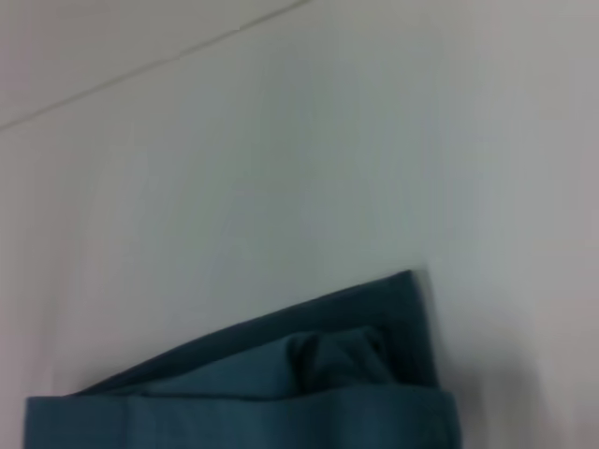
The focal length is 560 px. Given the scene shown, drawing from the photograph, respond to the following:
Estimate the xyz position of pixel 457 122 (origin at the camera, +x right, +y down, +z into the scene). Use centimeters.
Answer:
(6.9, -4.7, 25.7)

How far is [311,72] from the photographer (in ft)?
1.04

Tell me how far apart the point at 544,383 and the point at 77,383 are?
281 millimetres

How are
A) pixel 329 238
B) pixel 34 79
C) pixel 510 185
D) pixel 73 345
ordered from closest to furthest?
pixel 510 185
pixel 329 238
pixel 73 345
pixel 34 79

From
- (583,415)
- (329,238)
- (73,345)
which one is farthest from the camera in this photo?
(73,345)

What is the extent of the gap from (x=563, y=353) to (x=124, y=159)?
30.3 cm

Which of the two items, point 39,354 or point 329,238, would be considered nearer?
point 329,238

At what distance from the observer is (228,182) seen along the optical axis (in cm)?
33.2

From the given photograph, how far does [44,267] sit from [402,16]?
1.001 ft

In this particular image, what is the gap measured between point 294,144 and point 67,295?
0.20 metres

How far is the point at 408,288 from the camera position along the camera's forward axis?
9.76 inches

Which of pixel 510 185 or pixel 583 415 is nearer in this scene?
pixel 583 415

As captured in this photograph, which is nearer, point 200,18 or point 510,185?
point 510,185

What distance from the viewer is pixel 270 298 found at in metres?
0.29

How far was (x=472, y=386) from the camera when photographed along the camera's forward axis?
225mm

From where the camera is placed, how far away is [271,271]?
296 mm

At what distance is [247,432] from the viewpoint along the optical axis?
0.731 feet

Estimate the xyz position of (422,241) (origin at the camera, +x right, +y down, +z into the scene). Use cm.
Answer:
(5.2, 0.7, 25.2)

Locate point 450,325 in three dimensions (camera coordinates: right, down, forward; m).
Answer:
(0.060, 0.041, 0.235)

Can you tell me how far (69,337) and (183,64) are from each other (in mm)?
198

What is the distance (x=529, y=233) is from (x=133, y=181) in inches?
10.23

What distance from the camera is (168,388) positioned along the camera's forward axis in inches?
10.31

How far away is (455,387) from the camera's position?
22.8 centimetres
